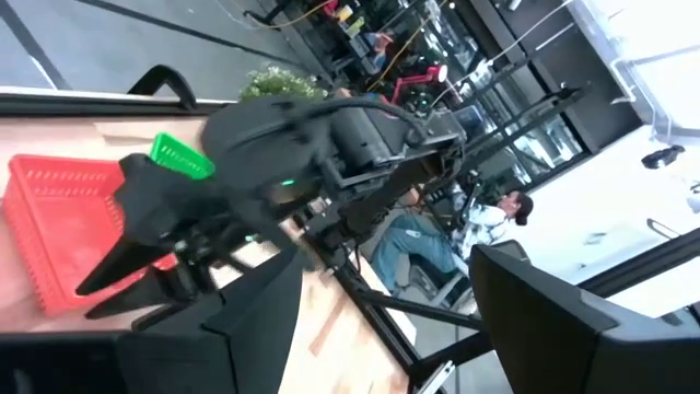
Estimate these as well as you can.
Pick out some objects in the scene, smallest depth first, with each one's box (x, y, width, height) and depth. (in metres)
- red plastic basket: [2, 155, 141, 161]; 0.386 m
- green potted plant: [240, 66, 88, 35]; 0.611 m
- office chair: [405, 240, 127, 70]; 2.787 m
- red desk lamp: [390, 65, 57, 39]; 2.974 m

